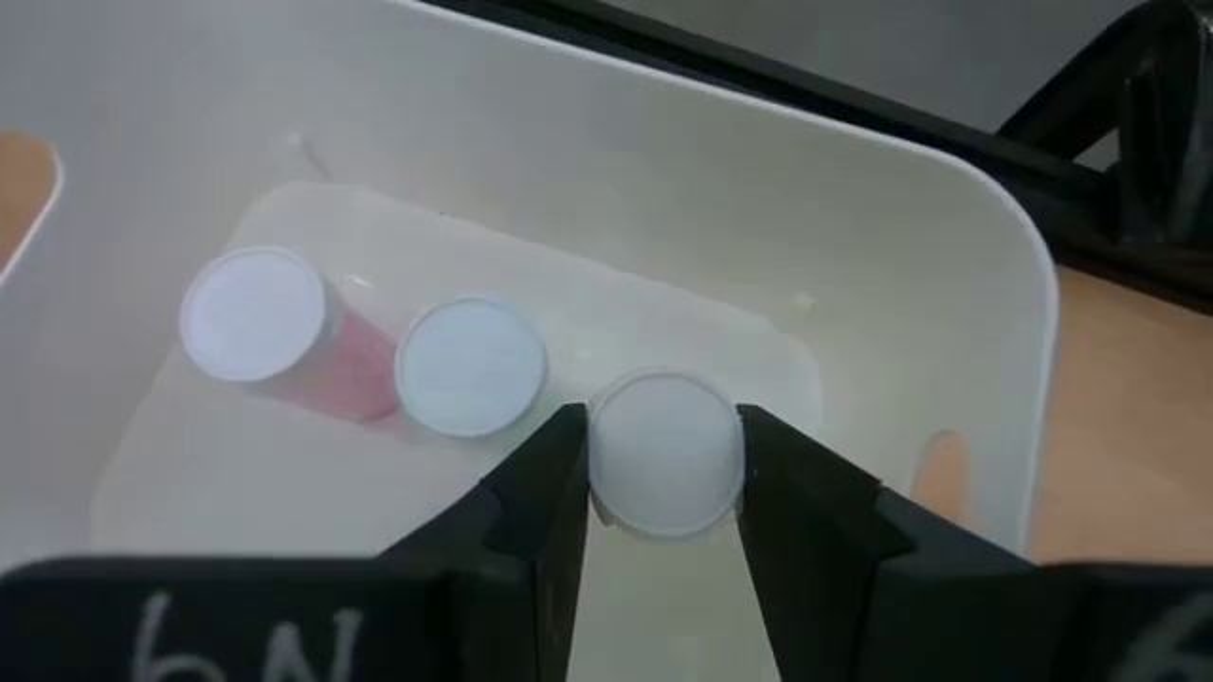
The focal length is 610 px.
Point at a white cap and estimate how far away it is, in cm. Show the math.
Pixel: (469, 353)
Edge pixels: (397, 367), (546, 367)
Apparent size = 546 - 397 = 149 px
Actual size ≈ 2.7 cm
Depth = focal length × actual size / apparent size = 610 × 2.7 / 149 = 11.1 cm
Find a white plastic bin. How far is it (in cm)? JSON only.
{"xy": [199, 103], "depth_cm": 15.6}
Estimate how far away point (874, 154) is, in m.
0.104
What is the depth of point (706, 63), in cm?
18.2
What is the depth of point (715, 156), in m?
0.121
